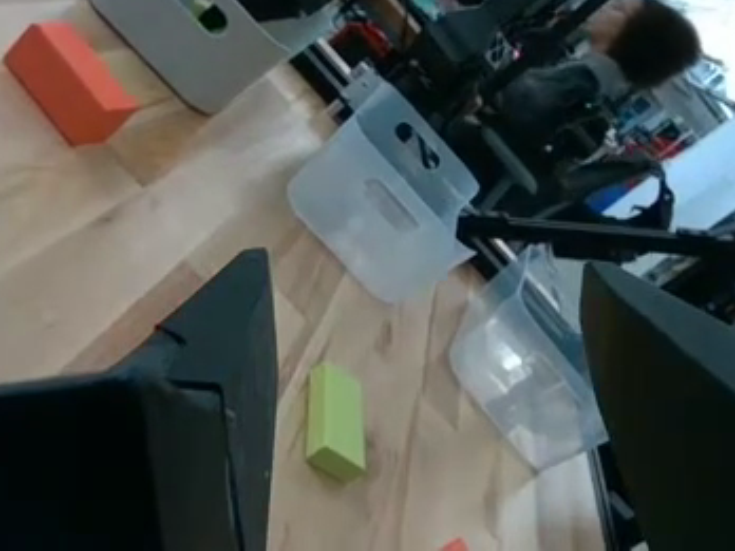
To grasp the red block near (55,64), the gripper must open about 3.8 centimeters.
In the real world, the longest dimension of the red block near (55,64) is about 6.7 centimeters.
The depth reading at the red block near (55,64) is 35.4 centimeters.
